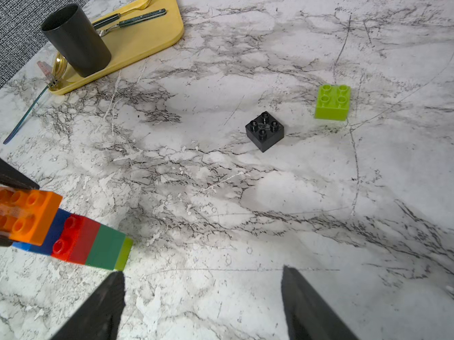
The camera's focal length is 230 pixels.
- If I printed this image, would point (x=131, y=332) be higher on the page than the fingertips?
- No.
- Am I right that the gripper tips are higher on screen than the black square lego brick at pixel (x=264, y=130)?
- No.
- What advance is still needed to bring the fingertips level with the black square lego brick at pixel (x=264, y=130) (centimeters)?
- Approximately 18.2 cm.
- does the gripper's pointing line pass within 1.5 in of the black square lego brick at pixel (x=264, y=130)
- No.
